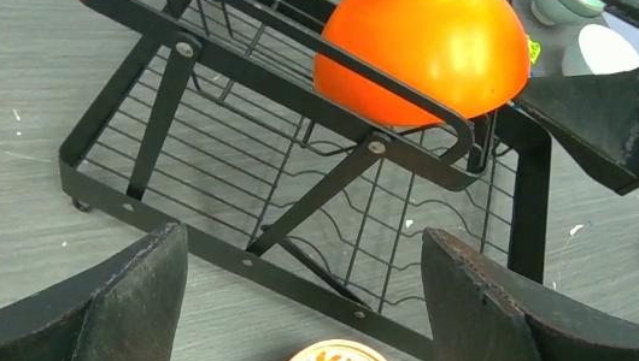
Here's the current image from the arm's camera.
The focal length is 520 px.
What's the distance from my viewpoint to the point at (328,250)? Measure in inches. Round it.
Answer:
Depth: 18 in.
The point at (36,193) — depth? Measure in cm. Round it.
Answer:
40 cm, roughly.
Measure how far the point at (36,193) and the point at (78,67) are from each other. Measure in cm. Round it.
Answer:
I get 13 cm.
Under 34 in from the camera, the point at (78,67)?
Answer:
yes
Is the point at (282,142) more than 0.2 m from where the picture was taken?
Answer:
yes
